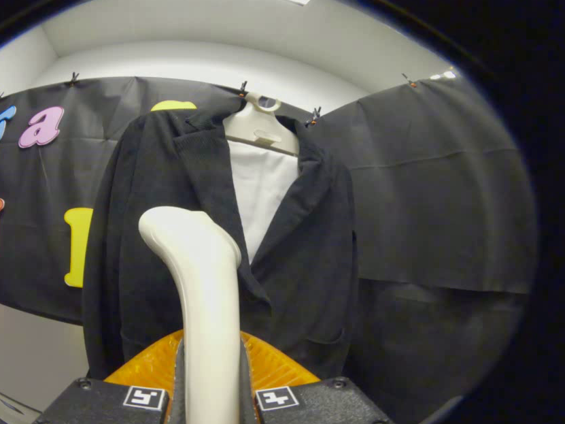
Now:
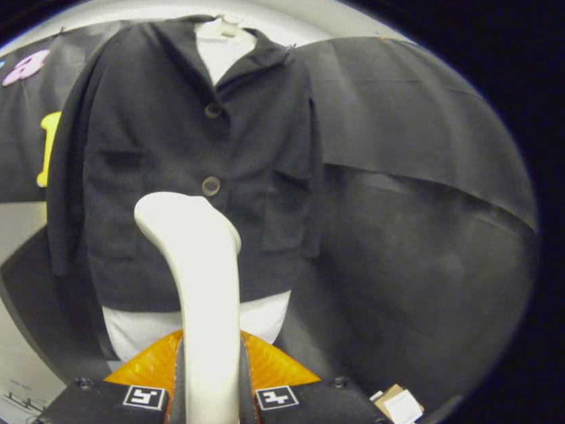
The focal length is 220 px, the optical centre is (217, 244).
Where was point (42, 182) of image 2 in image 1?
[72, 283]
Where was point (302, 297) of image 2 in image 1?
hidden
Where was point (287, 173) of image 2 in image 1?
[323, 339]
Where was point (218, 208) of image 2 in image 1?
hidden
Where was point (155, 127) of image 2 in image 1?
hidden
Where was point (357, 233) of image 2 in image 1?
[384, 344]
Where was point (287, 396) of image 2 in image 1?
on the gripper
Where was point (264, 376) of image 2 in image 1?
on the gripper
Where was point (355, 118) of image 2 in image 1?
[390, 221]
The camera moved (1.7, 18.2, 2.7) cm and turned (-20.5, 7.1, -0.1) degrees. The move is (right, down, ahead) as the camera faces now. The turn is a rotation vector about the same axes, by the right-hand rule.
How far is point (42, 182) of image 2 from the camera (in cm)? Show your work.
Match in image 1: (72, 283)
Lens distortion: too large to triangulate
Depth by eye: about 56.4 cm
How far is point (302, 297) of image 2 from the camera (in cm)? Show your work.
Match in image 1: hidden, so can't triangulate
Depth by eye: about 73.1 cm
